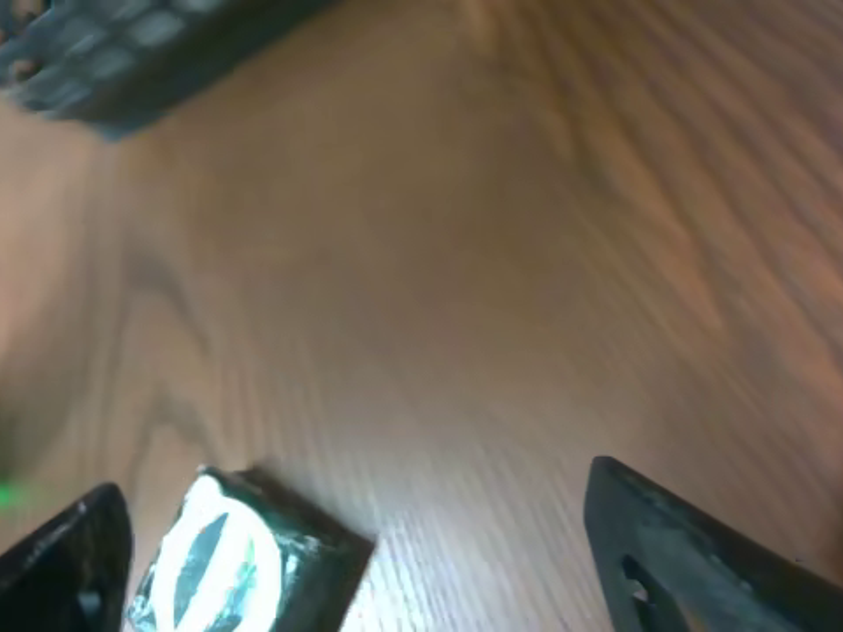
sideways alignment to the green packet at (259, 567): Left by 0.03 metres.
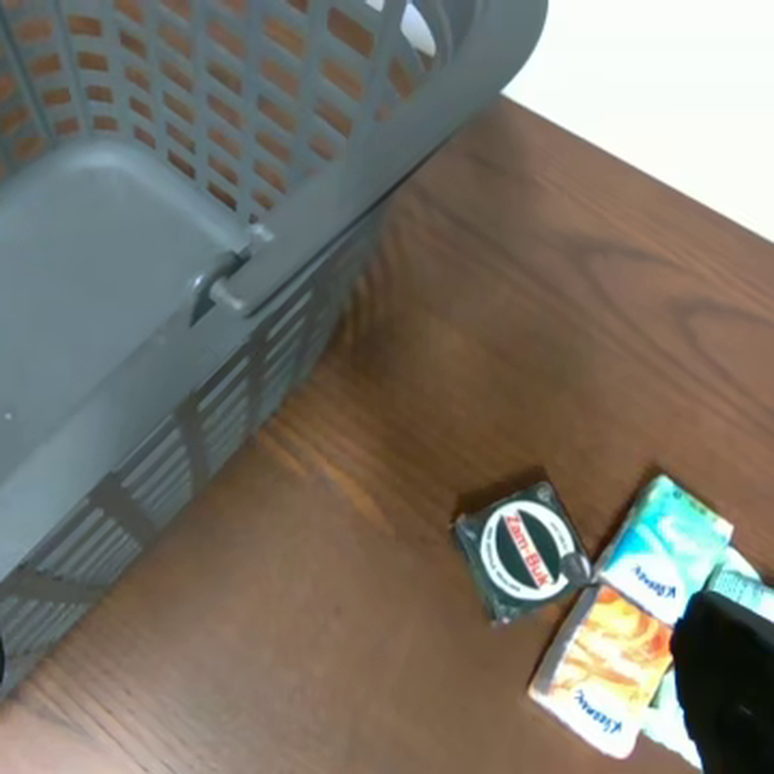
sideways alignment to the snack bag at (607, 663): Right by 0.15 metres.
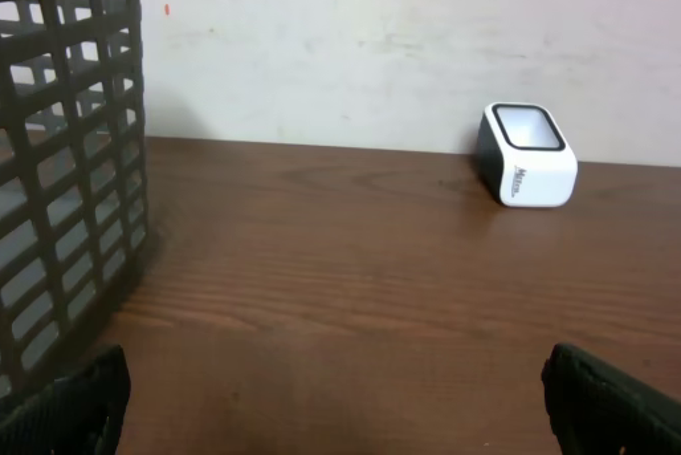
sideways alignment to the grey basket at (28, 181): Left by 0.14 metres.
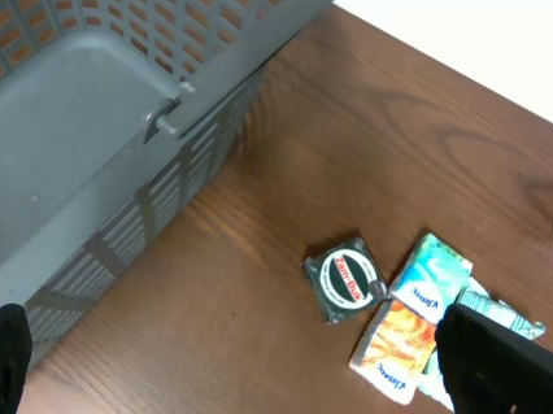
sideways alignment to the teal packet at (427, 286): Right by 0.19 metres.
